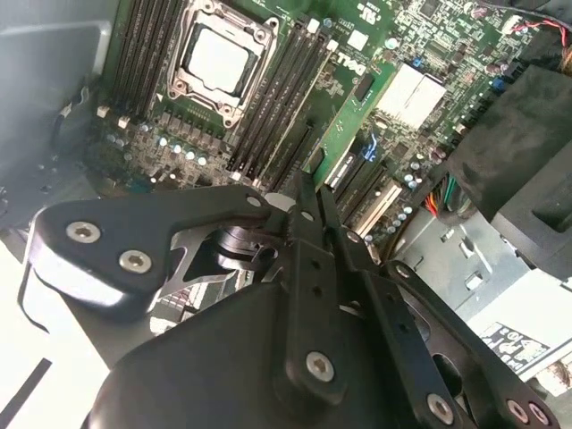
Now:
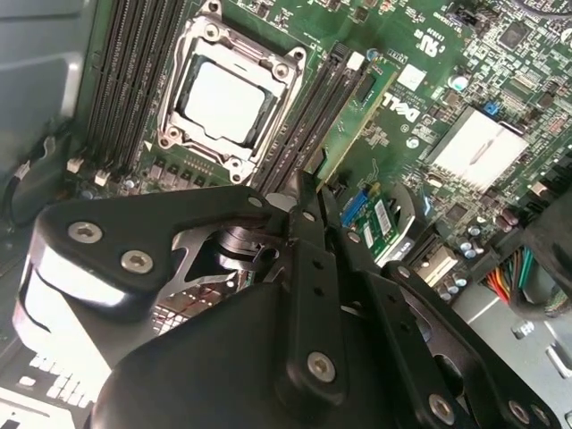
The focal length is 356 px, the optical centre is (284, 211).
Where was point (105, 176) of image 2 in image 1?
[126, 120]
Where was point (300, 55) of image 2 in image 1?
[274, 24]
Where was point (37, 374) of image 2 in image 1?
hidden
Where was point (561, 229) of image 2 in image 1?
[468, 152]
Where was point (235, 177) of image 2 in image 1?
[227, 122]
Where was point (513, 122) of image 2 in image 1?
[436, 75]
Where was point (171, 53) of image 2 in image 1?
[178, 22]
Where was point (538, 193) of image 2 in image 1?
[459, 132]
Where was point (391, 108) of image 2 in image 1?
[344, 64]
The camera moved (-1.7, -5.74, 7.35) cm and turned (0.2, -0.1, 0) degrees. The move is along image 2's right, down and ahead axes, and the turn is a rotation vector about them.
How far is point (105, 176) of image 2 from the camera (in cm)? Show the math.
Same point in image 1: (126, 120)
Lens distortion: small
With the camera's turn undone = (126, 120) rotated by (-0.2, 0.1, 0) degrees = (127, 121)
Disparity in y = 121 − 176 = -55 px
Pixels from centre = 121 − 211 = -90 px
Depth = (focal length × move down − pixels from centre × move ahead) / disparity = (356 × (-5.74) − (-90) × 7.35) / (-55) = (-2043.44 − (-661.5)) / (-55) = -1381.94 / (-55) = 25.1 cm
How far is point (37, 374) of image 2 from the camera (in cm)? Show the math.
Same point in image 1: hidden, so can't triangulate
Depth ≈ 20.5 cm
